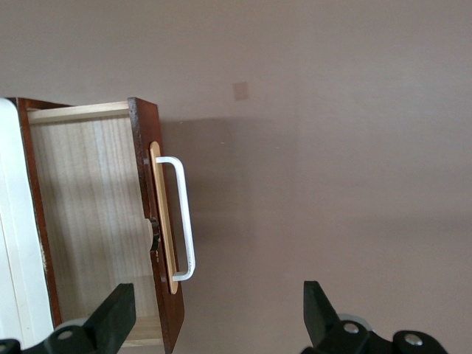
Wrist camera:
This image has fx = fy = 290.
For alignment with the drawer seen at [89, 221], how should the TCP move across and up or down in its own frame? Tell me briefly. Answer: Move the gripper 19.0 centimetres left and 4.0 centimetres down.
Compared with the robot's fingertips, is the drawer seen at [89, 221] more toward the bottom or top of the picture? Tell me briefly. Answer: The drawer seen at [89, 221] is nearer the top of the picture than the robot's fingertips.
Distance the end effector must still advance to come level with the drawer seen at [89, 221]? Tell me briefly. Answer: I'd say 22.3 centimetres.
